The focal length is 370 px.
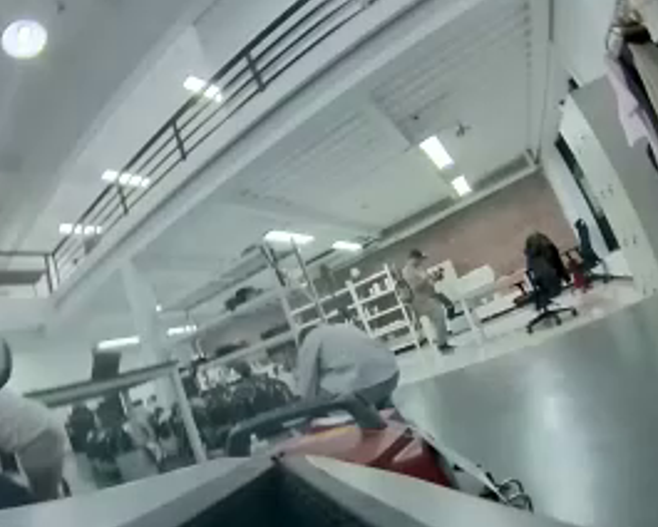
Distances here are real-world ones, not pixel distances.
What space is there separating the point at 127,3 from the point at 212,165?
1.711 meters

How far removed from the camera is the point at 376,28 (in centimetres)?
248.1

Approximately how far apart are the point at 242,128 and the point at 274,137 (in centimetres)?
30.0

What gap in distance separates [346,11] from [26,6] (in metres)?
2.720

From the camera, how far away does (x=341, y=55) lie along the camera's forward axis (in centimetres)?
260.2

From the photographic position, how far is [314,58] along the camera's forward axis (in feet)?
8.720

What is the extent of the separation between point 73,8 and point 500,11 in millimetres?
3529

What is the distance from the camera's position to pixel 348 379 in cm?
202.9

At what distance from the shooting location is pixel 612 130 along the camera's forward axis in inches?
87.16

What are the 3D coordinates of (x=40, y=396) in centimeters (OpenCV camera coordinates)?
(-142.9, 67.6, 149.2)

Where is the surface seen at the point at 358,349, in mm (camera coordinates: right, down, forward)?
(171, 479, 2077)

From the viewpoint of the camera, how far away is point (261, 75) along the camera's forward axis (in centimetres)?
313.0

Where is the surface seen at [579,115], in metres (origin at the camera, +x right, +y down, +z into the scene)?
(1.791, -1.033, 2.359)

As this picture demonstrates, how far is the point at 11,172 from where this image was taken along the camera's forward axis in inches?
132.29

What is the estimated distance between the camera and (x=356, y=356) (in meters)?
2.058

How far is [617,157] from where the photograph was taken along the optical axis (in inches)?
86.71
